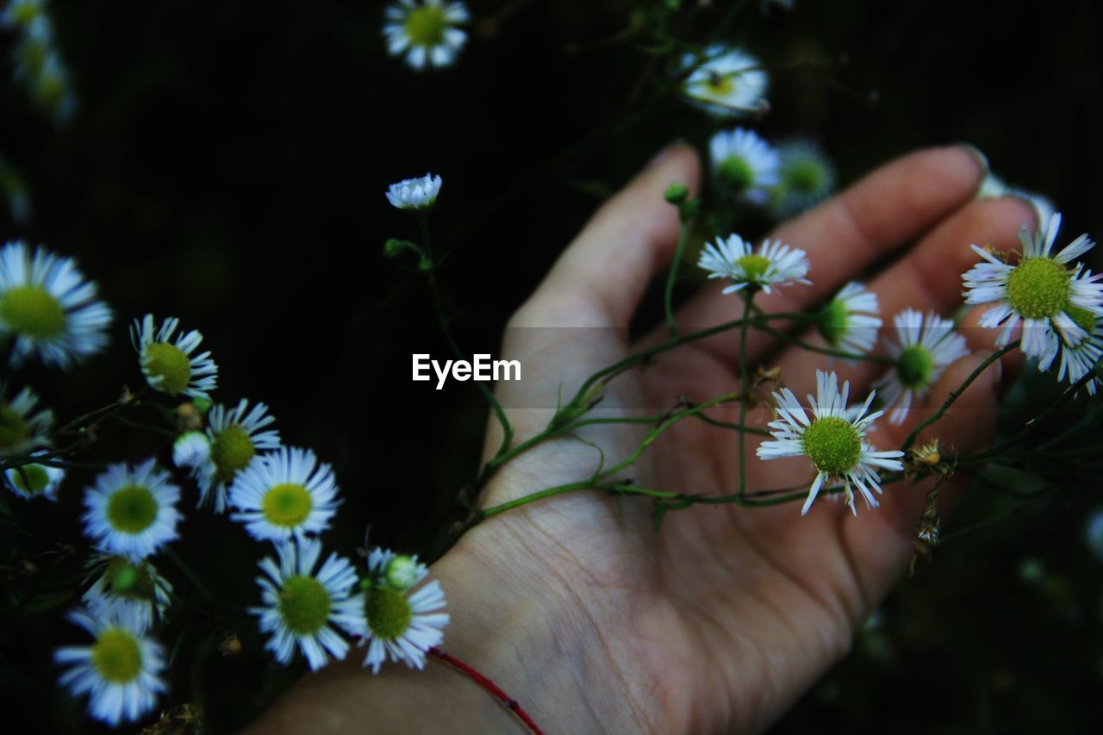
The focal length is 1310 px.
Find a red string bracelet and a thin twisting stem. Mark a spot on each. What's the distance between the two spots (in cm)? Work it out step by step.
Red string bracelet: pixel (488, 688), depth ≈ 31.5 cm
Thin twisting stem: pixel (451, 341), depth ≈ 33.0 cm
Offset in the image plane ≈ 8.4 cm
Depth offset = 33.0 − 31.5 = 1.5 cm
Total distance = √(offset in the image plane² + depth offset²) = √(8.4² + 1.5²) = 8.5 cm
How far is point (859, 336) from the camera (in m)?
0.39
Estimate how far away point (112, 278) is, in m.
0.49
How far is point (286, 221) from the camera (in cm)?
47.9
